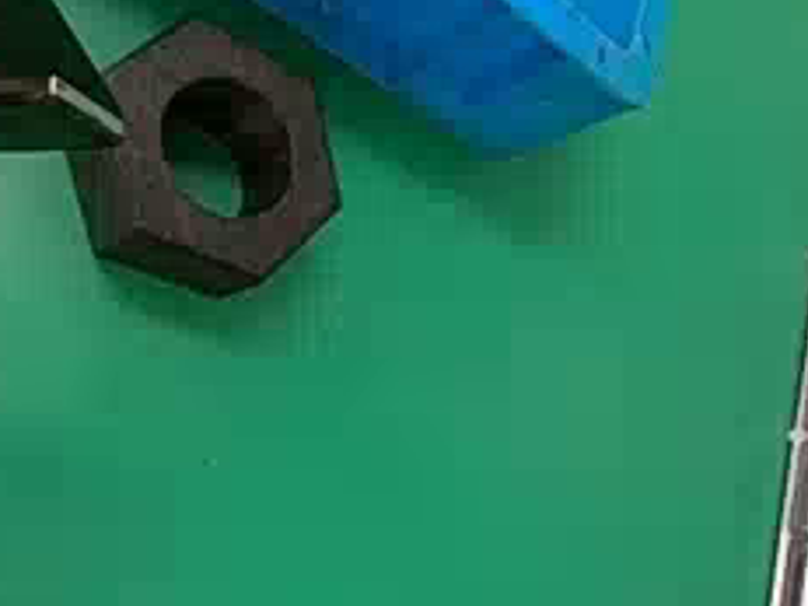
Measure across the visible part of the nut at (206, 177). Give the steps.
Real size ≈ 9.2 cm
Opposite edges: (161, 276), (263, 53)
Size in pixels = √((263 - 161)² + (276 - 53)²) = 245 px
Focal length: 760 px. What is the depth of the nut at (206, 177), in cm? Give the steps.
Depth = focal length × real size / size in pixels = 760 × 9.2 / 245 = 28.5 cm
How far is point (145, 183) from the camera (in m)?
0.25
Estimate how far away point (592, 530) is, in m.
0.46
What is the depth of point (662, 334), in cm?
50.8
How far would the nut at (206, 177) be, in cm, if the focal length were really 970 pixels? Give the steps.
Depth = focal length × real size / size in pixels = 970 × 9.2 / 245 = 36.4 cm
